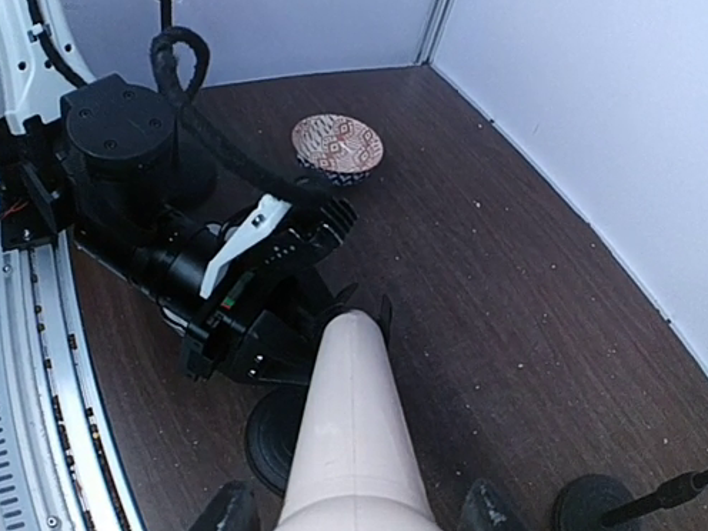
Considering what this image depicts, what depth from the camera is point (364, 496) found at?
0.277 feet

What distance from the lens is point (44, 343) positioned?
1.325 ft

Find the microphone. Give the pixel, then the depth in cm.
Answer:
[351,436], 11.5 cm

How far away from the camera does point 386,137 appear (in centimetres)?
72.2

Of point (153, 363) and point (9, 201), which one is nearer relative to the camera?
point (153, 363)

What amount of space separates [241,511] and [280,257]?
0.517 ft

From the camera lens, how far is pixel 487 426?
463mm

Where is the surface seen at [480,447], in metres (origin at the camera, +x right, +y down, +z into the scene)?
(0.124, 0.180, 0.445)

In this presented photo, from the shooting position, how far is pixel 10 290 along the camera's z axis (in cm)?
42.3

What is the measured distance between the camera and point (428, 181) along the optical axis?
0.678 metres

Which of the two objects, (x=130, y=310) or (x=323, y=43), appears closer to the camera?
(x=130, y=310)

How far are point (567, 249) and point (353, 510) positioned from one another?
26.11 inches

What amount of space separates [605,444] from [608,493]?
6.8 cm

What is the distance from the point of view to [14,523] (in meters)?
0.296

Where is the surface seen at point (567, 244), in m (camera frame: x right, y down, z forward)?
(0.313, -0.028, 0.665)

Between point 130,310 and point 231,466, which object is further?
point 130,310

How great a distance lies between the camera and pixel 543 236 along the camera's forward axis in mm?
664

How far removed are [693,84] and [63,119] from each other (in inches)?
27.91
